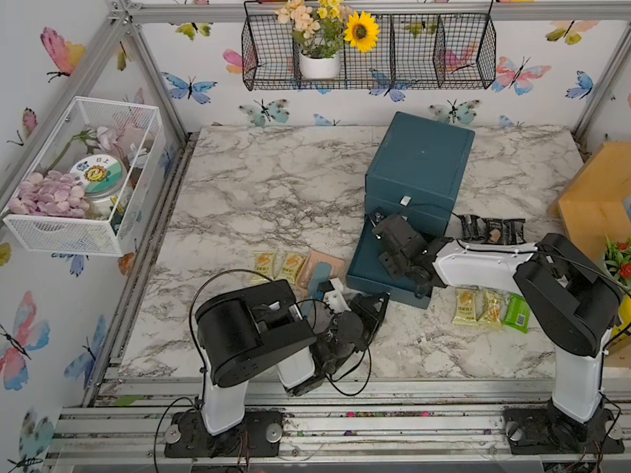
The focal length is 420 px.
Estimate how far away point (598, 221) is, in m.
0.952
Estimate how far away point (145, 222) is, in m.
1.096
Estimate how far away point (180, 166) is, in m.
1.199
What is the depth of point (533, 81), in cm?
113.2
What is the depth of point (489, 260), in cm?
59.2
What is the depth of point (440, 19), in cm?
93.9
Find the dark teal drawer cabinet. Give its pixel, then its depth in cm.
(420, 168), 85.8 cm
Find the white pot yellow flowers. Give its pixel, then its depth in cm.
(321, 29), 87.6 cm
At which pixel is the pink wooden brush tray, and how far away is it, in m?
(305, 277), 0.943 m
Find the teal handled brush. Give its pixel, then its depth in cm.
(321, 274), 94.4 cm
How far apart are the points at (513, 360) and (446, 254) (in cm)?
34.0
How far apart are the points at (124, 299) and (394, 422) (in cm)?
66.3
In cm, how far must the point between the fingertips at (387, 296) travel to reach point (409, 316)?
6.7
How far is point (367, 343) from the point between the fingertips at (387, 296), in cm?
10.7
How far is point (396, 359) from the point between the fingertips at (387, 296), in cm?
12.3
